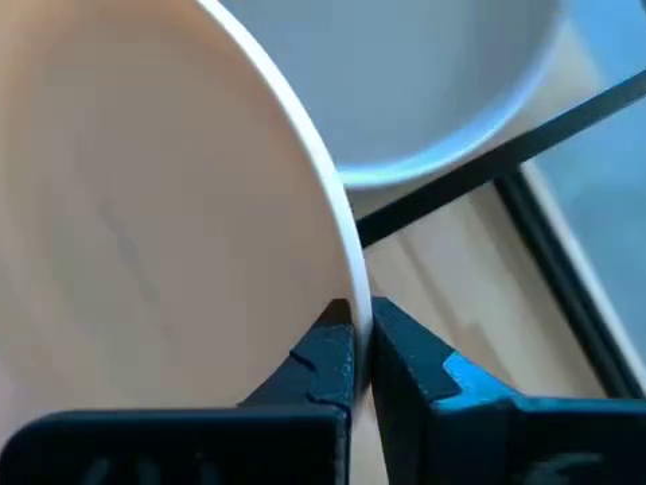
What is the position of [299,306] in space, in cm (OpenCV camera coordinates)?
(-0.7, 1.8, 12.2)

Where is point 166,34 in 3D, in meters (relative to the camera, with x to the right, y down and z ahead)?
(-0.042, -0.056, 0.116)

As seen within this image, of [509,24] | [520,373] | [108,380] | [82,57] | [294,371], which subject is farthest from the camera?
[520,373]

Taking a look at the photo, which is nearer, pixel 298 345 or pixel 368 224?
pixel 298 345

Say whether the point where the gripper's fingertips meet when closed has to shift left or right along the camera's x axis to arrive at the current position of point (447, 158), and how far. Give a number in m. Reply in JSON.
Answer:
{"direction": "right", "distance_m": 0.039}

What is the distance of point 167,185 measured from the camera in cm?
13.7

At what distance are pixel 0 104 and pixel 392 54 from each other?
0.148 meters

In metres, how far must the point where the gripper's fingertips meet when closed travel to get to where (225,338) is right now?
0.052

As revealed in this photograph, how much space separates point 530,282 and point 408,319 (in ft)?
1.045

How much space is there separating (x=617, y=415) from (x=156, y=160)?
0.433ft

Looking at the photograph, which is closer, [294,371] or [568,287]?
[294,371]

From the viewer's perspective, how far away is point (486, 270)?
36.4 centimetres

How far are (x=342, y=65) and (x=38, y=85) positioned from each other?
112 millimetres

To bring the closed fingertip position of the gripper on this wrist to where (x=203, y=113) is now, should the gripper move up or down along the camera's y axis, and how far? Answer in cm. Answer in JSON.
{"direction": "up", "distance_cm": 5.4}

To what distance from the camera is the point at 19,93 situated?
0.144m

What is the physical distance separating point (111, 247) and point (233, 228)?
0.055m

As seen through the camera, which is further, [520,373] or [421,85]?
[520,373]

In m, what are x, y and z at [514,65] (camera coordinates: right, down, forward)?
(0.079, -0.073, 0.180)

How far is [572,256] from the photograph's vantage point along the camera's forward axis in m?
0.363

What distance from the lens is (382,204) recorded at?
0.566 feet

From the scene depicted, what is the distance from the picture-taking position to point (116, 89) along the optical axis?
13.2cm

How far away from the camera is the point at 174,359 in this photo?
150 mm

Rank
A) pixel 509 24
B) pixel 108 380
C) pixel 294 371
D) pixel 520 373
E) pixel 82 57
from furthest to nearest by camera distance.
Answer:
pixel 520 373 > pixel 509 24 > pixel 108 380 > pixel 82 57 > pixel 294 371

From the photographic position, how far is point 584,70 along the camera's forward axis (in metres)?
0.218

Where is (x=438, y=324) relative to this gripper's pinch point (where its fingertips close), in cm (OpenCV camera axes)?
(8.3, 4.7, 24.6)

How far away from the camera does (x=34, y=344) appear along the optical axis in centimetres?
16.8

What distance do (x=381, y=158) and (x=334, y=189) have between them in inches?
3.61
